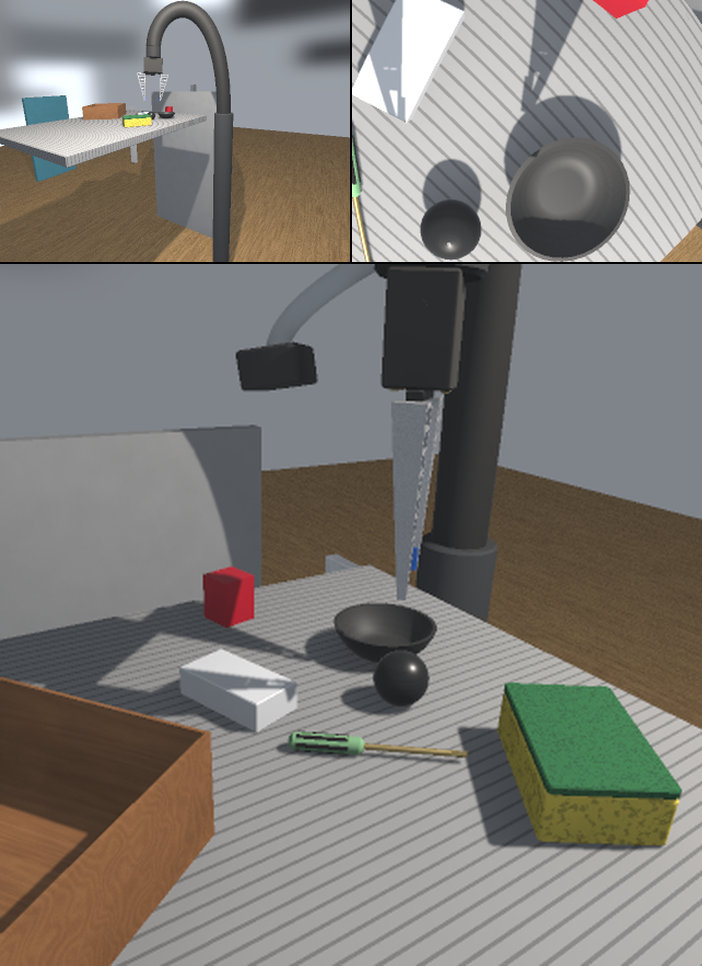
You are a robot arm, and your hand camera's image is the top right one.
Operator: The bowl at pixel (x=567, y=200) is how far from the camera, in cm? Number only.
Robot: 22.2
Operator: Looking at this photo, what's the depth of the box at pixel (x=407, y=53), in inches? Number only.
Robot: 6.8
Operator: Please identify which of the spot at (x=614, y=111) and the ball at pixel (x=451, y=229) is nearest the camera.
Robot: ball at pixel (x=451, y=229)
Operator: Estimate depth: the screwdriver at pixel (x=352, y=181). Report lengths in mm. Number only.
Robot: 186
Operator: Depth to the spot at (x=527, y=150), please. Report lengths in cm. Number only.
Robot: 21.6
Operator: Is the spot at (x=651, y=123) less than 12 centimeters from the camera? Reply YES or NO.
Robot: NO
